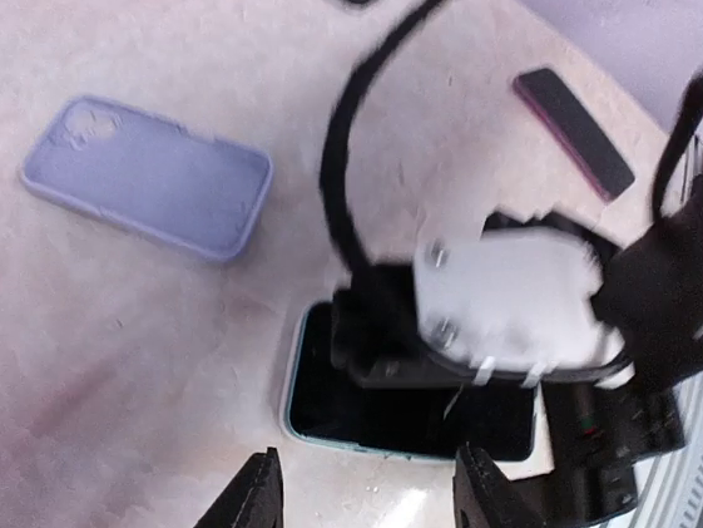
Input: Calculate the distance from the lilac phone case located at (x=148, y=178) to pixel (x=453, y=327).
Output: 20.7 centimeters
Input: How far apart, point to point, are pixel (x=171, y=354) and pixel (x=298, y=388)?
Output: 6.8 centimeters
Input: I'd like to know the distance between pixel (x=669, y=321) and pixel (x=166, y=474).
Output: 22.0 centimeters
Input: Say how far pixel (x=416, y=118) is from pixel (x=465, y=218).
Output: 8.7 centimeters
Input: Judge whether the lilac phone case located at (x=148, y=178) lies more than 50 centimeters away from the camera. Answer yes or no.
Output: no
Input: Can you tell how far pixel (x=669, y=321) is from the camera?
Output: 11.0 centimeters
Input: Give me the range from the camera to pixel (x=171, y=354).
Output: 21.1 centimeters
